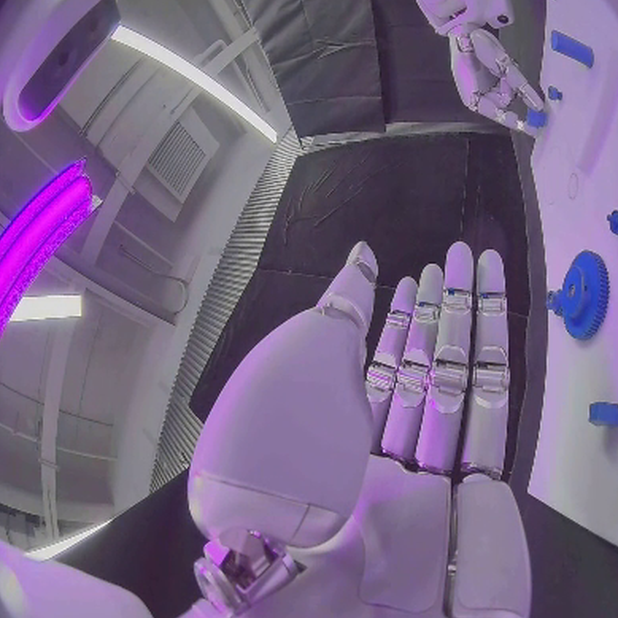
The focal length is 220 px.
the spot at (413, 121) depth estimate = 40.4 in
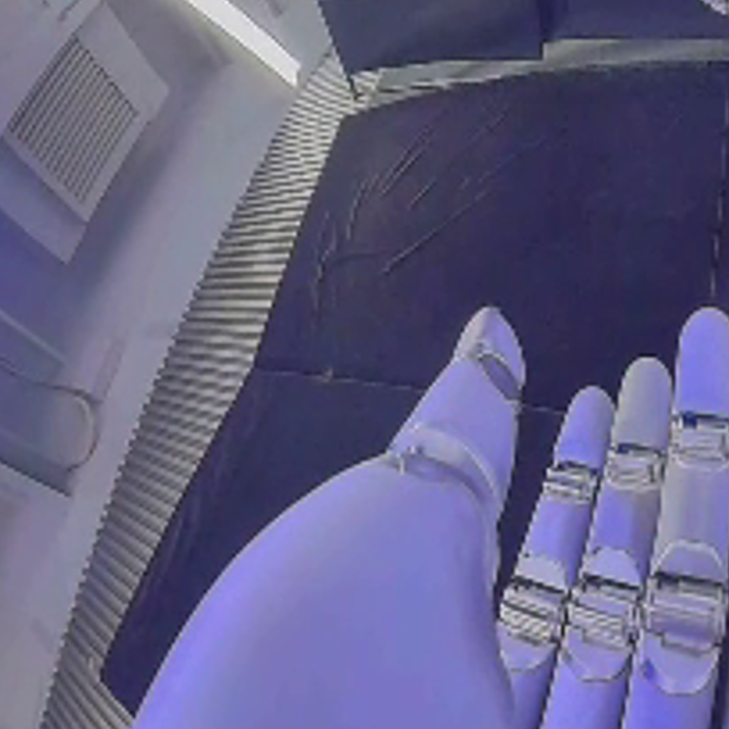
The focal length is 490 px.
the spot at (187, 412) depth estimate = 53.2 in
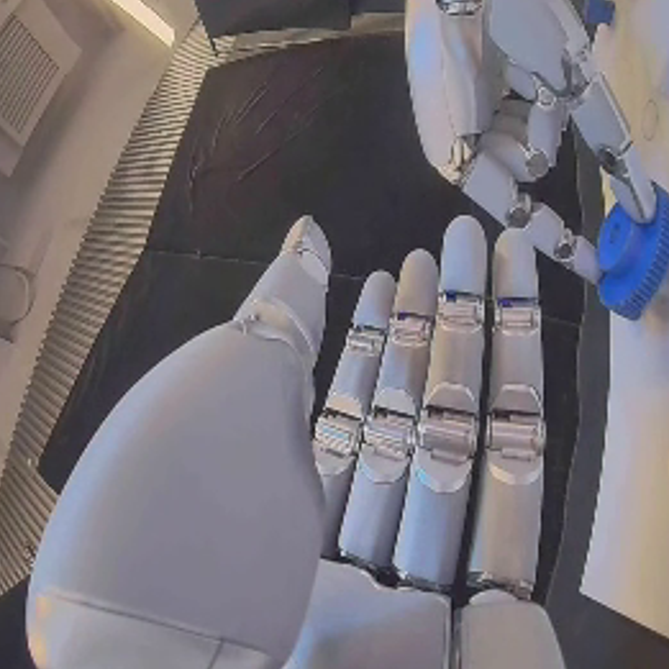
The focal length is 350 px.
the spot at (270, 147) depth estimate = 40.2 in
